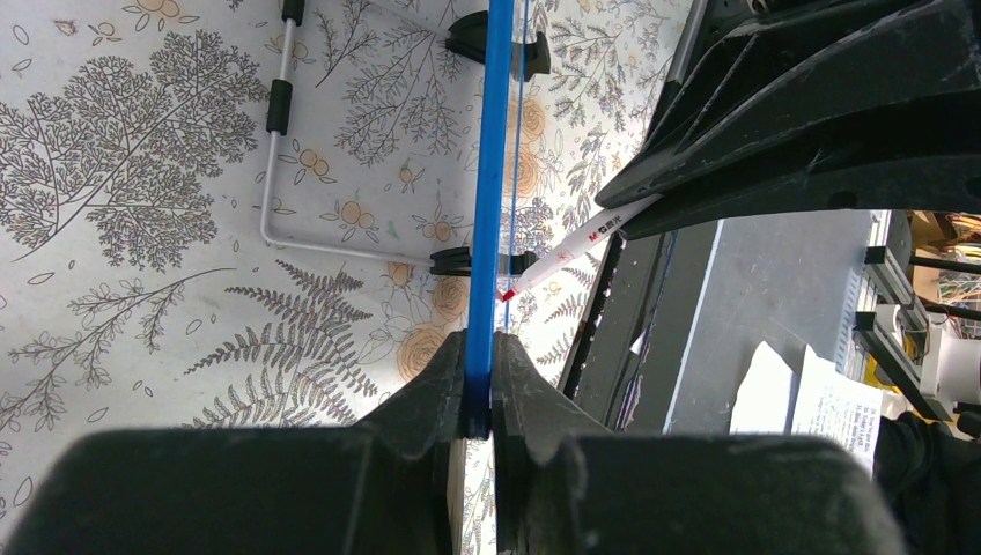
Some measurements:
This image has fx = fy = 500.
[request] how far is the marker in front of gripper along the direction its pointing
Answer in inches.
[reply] 2.6 inches
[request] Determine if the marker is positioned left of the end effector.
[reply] No
